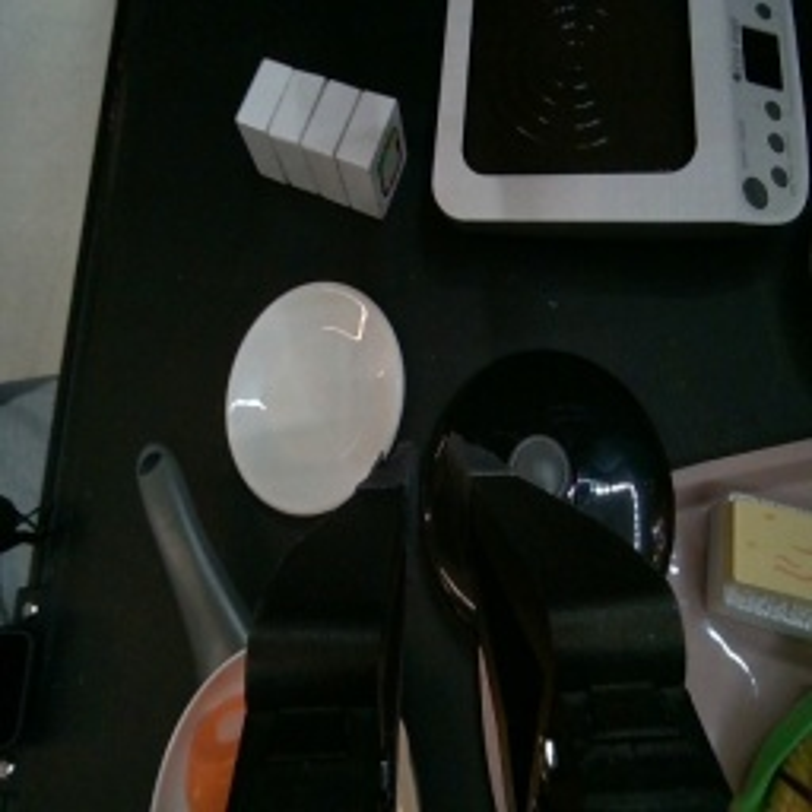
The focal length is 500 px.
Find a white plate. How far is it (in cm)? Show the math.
Position in the image: (318, 385)
Edges: (235, 359), (391, 437)
Apparent span = sqrt((391 - 235)^2 + (437 - 359)^2) = 174 px
Physical span: about 9.9 cm
Depth = focal length * physical span / apparent span = 500 * 9.9 / 174 = 28.4 cm
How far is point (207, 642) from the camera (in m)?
0.23
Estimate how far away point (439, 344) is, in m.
0.28
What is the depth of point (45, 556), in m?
0.28
